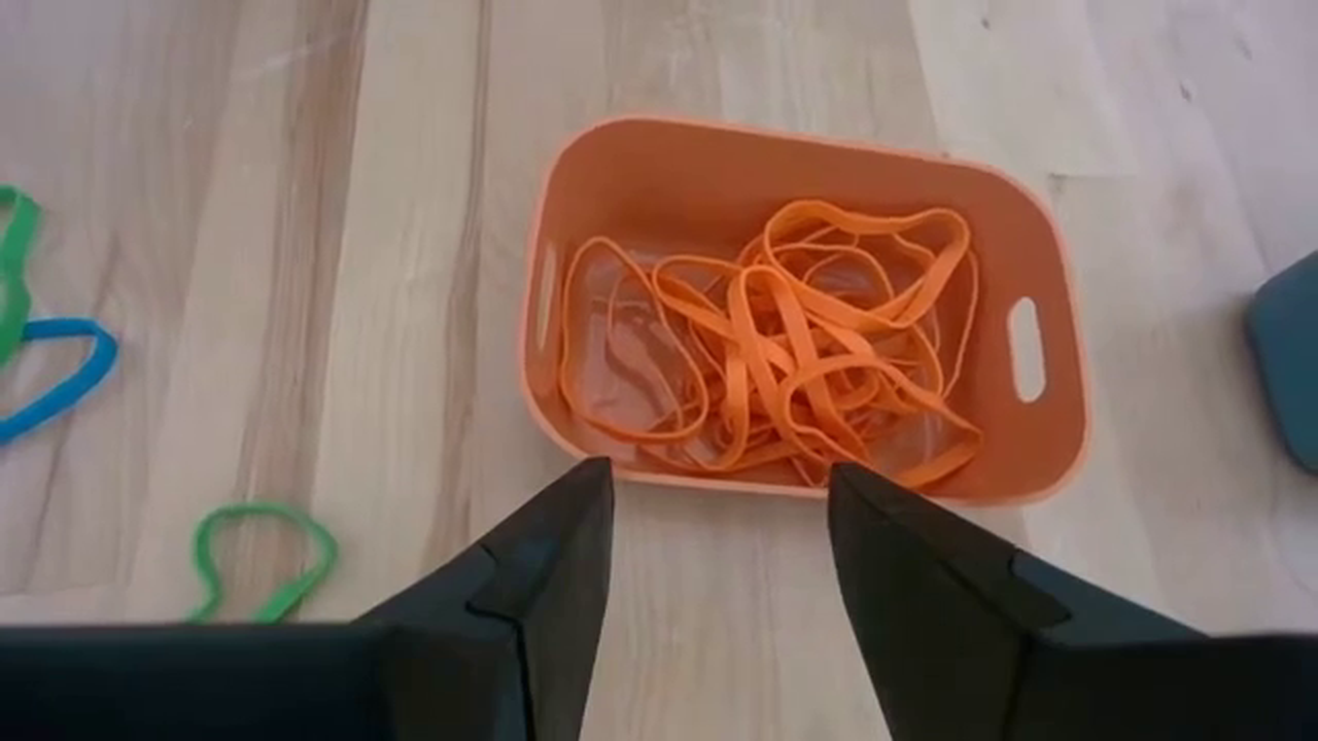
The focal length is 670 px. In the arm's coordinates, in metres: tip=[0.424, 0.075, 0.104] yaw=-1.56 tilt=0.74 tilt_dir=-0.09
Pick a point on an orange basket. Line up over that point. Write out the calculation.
Orange basket: at (674, 186)
Going straight down, the gripper lands at: (662, 558)
Error right in the image ≈ -0.001 m
Error up in the image ≈ 0.111 m
Image right, in the arm's axes = (cos(yaw), sin(yaw)) = (cos(-1.56), sin(-1.56)) = (0.011, -1.000)
Image up, in the arm's axes = (-sin(yaw), cos(yaw)) = (1.000, 0.011)
Move = error right × image right + error up × image up = -0.001 × (0.011, -1.000) + 0.111 × (1.000, 0.011) = (0.111, 0.002) m
Goal = tip + move = (0.424, 0.075) + (0.111, 0.002) = (0.535, 0.077) m
Length of the move = √(0.111² + 0.002²) = 0.111 m
Lined up before moving (within 0.02 m)? 0.111 ≥ 0.02, so no
